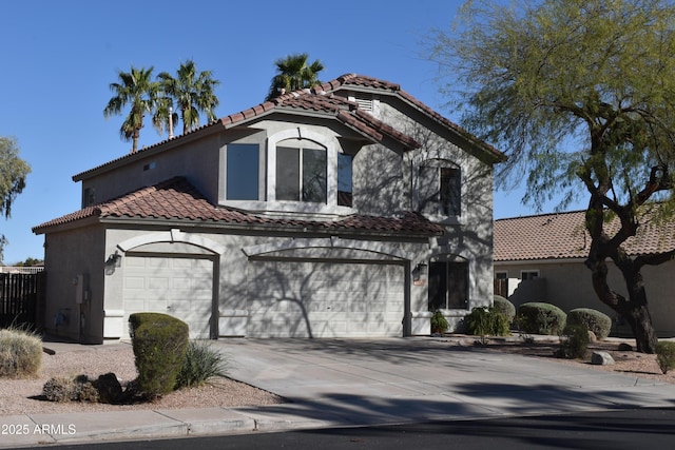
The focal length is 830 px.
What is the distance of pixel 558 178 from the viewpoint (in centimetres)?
2008

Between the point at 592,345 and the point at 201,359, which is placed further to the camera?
the point at 592,345

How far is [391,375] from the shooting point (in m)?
16.0

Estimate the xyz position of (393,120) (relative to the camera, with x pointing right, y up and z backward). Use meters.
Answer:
(1.76, 3.25, -25.86)

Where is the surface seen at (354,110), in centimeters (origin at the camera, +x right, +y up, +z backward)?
(52, 342, -2472)

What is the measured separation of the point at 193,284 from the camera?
68.4 feet

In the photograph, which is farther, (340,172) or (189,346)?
(340,172)

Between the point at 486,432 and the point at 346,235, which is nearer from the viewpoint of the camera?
the point at 486,432

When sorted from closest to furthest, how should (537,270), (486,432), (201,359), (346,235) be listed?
(486,432), (201,359), (346,235), (537,270)

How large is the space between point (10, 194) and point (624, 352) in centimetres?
3231

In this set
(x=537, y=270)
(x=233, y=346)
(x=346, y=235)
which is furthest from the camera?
(x=537, y=270)

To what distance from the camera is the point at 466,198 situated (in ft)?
85.7

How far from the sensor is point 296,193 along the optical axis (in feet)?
73.3

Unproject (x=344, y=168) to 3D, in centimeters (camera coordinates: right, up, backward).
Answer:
(19, 160, -2339)

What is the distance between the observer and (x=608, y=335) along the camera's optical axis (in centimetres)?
2828

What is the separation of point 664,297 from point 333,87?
14.0 m

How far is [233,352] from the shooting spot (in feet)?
59.3

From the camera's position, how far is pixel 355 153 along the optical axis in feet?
77.5

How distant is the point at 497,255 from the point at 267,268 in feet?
54.5

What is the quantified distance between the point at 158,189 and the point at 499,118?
918 centimetres

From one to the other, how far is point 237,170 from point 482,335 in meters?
8.01

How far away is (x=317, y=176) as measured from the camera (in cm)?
2261

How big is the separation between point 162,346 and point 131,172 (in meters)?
16.3
